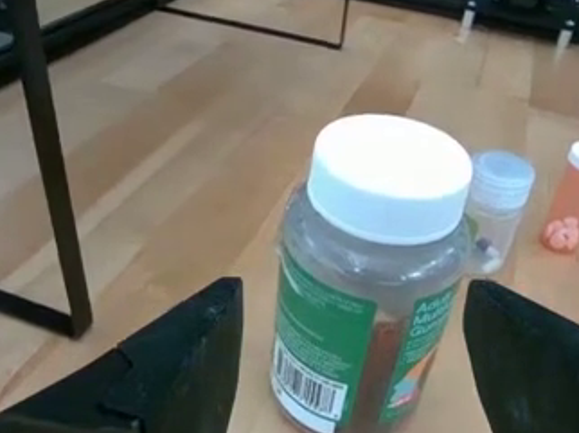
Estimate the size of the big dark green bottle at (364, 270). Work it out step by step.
Physical size ≈ 12.2 cm
Endpoints: (305, 432), (419, 122)
Size in pixels = √((419 − 305)² + (432 − 122)²) = 330 px
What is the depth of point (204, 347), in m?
0.08
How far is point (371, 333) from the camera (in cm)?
18.6
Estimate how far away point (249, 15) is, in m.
0.58
